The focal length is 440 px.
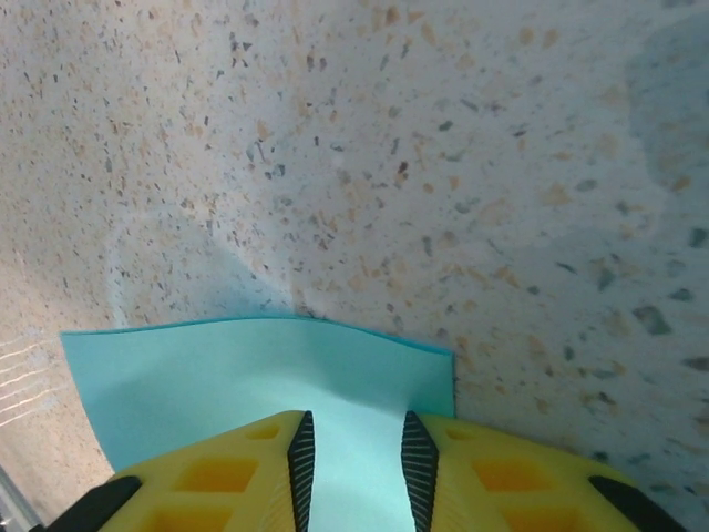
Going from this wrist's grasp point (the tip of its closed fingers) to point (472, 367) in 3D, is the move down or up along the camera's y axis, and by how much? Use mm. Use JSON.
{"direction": "up", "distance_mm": 17}

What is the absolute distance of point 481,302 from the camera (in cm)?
7.5

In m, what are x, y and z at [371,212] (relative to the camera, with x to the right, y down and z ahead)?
(0.003, -0.011, 0.084)

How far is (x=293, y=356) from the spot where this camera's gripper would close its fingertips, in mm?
26

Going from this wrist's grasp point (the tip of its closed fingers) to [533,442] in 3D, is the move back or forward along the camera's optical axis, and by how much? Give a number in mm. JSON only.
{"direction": "back", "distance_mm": 21}

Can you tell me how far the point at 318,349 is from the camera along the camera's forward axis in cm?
10.2

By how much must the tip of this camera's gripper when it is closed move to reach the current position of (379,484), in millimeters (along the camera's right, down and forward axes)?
(4, 17, 11)

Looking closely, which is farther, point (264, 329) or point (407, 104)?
point (264, 329)

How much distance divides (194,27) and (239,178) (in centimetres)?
3.6

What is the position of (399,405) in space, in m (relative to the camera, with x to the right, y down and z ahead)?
(0.009, 0.028, 0.092)

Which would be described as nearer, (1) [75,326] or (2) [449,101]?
(2) [449,101]

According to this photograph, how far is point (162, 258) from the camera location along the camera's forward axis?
0.138 metres

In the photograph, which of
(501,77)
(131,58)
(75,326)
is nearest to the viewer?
(501,77)

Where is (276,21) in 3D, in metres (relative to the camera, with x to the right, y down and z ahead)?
(-0.016, -0.049, 0.085)

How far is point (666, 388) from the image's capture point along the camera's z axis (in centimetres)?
6.1

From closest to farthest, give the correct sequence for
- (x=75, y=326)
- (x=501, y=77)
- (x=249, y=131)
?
(x=501, y=77) < (x=249, y=131) < (x=75, y=326)

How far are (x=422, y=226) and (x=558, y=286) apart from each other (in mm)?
25

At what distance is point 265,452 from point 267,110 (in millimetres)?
68

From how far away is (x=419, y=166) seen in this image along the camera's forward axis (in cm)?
7.5

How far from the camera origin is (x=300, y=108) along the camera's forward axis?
87 millimetres

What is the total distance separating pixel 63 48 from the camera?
0.140 metres

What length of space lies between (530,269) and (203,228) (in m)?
0.087

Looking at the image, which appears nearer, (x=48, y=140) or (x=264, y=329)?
(x=264, y=329)

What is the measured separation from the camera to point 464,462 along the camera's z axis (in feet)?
0.218

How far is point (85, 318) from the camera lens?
0.639 ft

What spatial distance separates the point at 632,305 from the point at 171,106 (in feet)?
0.369

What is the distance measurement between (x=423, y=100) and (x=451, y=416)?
0.059m
